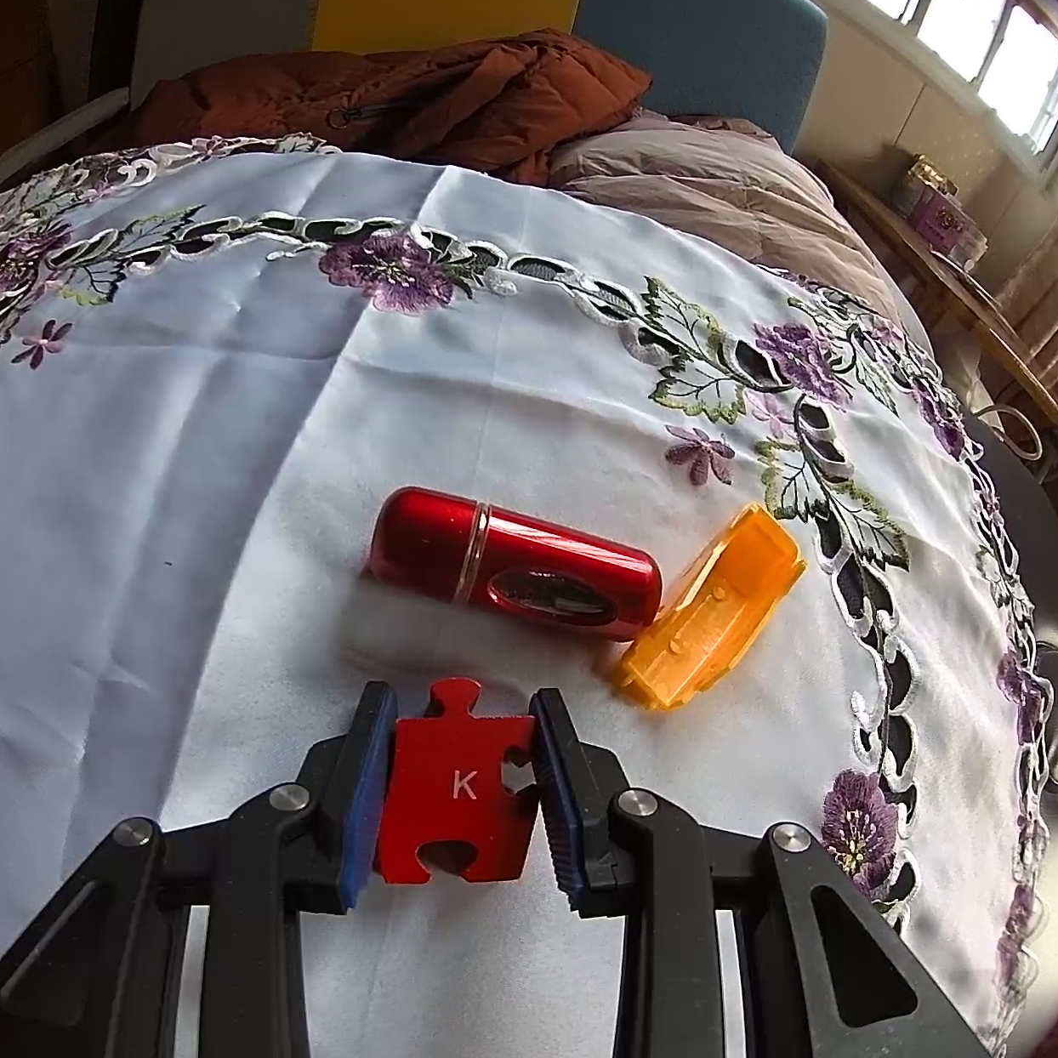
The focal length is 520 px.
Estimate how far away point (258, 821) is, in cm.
7.0
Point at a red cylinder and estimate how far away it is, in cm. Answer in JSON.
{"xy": [446, 547], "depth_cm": 11.6}
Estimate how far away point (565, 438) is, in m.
0.163
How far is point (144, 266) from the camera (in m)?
0.175
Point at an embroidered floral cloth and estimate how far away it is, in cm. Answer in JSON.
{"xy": [96, 600], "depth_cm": 11.6}
